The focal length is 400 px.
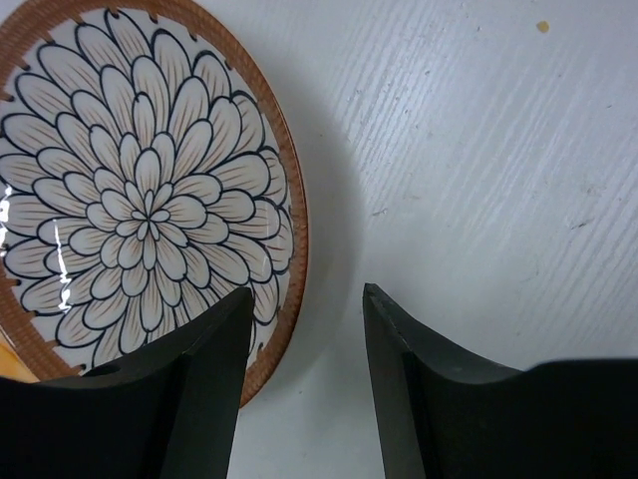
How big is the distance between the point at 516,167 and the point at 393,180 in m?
0.047

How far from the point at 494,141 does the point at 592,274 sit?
0.062m

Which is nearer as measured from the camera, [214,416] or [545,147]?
[214,416]

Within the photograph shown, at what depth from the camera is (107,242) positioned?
21.8 centimetres

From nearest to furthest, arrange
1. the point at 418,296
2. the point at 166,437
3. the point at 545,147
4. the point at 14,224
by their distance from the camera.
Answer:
the point at 166,437
the point at 545,147
the point at 418,296
the point at 14,224

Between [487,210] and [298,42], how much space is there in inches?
4.21

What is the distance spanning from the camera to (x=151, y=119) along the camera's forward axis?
0.198m

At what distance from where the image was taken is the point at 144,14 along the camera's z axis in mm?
175

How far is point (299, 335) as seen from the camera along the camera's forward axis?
7.56 inches

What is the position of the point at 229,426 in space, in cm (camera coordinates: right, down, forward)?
(-2.6, 5.2, 11.0)

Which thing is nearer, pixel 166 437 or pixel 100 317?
pixel 166 437

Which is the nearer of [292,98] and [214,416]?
[214,416]

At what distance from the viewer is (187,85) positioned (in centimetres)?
18.4

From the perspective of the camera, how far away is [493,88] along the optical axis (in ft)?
0.484

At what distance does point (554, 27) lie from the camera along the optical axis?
0.453 feet

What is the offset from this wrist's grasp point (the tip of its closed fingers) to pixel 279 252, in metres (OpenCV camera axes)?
(-0.014, -0.014, 0.034)

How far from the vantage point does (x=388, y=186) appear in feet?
0.546

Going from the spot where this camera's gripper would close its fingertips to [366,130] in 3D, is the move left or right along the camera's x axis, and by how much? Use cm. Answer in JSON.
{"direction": "right", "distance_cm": 2.4}

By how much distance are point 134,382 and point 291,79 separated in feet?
0.485

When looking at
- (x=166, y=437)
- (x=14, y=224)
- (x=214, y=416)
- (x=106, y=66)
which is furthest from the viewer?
(x=14, y=224)

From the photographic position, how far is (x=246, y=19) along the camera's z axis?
17.7cm

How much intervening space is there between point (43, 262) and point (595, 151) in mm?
270

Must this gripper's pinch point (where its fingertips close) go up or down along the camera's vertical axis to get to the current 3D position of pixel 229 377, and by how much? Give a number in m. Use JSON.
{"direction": "down", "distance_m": 0.019}

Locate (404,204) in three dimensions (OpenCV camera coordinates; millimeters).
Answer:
(35, -16, 165)

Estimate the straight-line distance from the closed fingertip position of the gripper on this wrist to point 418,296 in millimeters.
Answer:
51

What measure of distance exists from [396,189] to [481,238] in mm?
40

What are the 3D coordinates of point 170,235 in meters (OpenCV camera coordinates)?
(-0.078, -0.004, 0.204)
